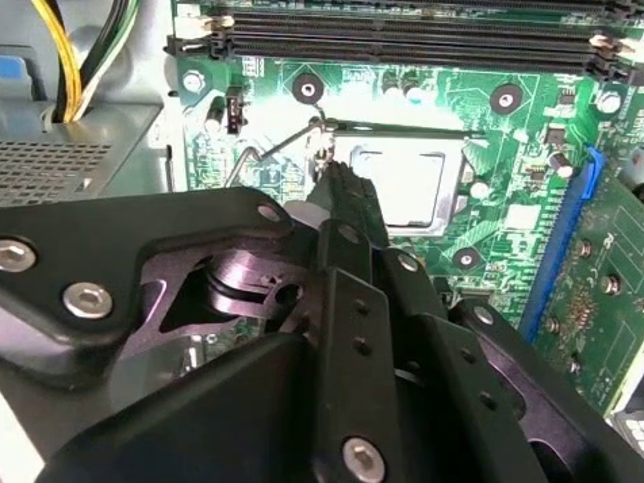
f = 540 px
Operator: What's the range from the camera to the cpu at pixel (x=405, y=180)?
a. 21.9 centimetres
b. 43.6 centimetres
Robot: a. 21.9 centimetres
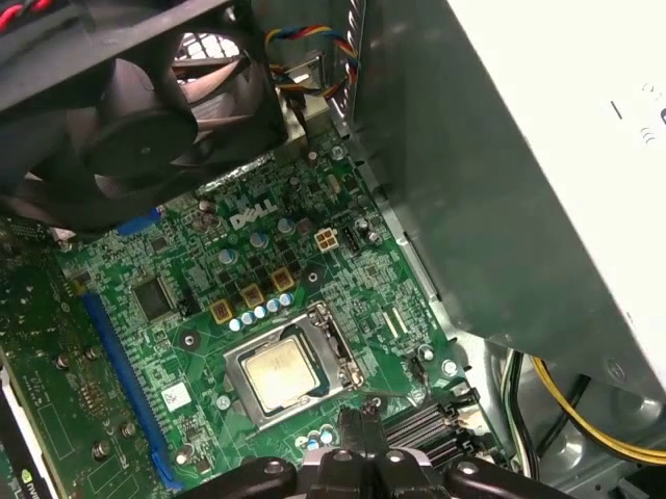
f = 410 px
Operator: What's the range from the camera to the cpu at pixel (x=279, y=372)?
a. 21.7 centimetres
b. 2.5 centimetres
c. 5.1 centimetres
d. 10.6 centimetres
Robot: a. 21.7 centimetres
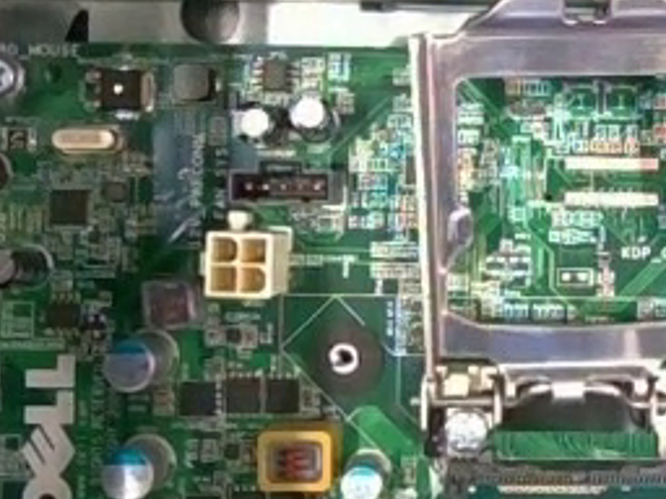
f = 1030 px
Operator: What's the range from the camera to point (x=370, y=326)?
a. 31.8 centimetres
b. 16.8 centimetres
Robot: b. 16.8 centimetres
